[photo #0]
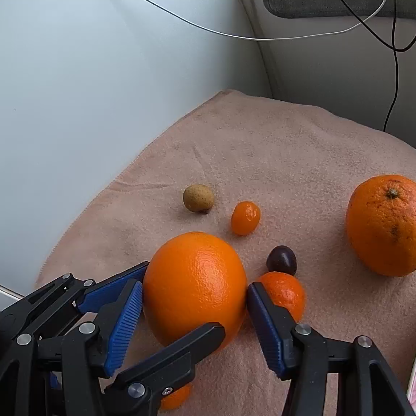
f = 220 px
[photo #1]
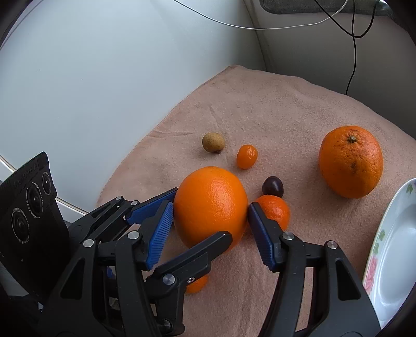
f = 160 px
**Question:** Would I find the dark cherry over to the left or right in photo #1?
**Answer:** right

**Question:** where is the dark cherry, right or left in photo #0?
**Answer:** right

